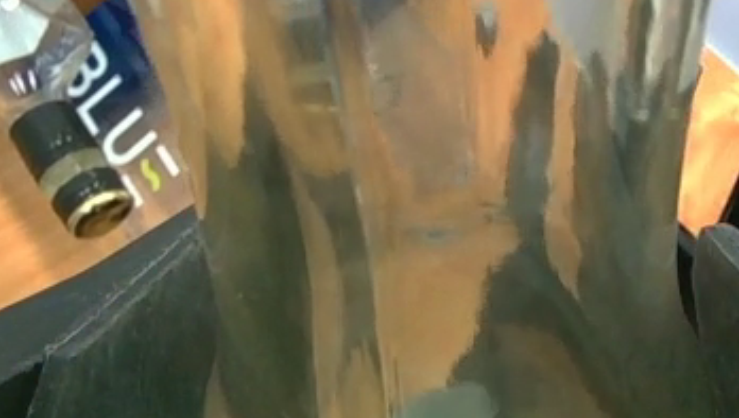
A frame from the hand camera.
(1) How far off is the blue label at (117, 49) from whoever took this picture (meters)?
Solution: about 0.502 m
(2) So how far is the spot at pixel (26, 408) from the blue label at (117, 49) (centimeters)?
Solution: about 44.4 cm
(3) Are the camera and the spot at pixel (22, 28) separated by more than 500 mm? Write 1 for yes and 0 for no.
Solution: 0
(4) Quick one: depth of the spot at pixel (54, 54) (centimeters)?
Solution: about 41.6 cm
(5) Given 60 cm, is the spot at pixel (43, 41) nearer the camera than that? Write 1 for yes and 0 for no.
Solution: 1
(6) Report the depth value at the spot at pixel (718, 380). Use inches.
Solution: about 5.0 in
